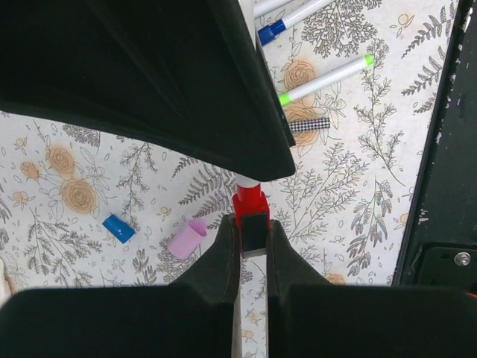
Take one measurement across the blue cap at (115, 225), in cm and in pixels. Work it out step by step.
Physical size: about 3.0 cm
Endpoints: (107, 217), (129, 238)
Size in pixels = sqrt((129 - 107)^2 + (238 - 217)^2) = 30 px
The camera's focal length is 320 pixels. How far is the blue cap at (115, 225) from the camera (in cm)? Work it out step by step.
Distance = focal length * physical size / size in pixels = 320 * 3.0 / 30 = 32.0 cm
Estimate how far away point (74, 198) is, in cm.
33.6
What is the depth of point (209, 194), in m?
0.318
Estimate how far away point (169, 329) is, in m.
0.032
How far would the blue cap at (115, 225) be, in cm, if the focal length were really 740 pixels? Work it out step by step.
Distance = focal length * physical size / size in pixels = 740 * 3.0 / 30 = 74.0 cm
